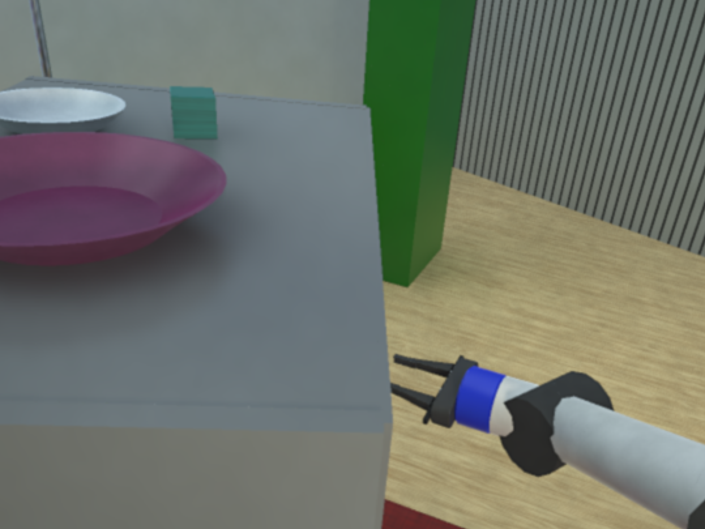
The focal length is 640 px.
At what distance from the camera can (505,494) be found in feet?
5.901

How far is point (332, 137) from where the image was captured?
20.26 inches

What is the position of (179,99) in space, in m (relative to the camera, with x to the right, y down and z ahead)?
(-0.119, -0.114, 0.471)

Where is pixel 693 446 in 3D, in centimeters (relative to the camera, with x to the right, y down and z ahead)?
(28.4, 15.1, 50.1)

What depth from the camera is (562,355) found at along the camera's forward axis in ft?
8.009

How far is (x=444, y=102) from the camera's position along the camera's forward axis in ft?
8.721

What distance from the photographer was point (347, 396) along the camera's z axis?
233mm

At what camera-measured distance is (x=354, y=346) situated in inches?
10.28

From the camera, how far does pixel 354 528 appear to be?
0.778 feet

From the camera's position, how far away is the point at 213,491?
0.747 feet

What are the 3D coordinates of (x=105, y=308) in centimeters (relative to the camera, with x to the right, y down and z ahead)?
(-10.1, 1.9, 27.7)

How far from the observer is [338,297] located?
296mm
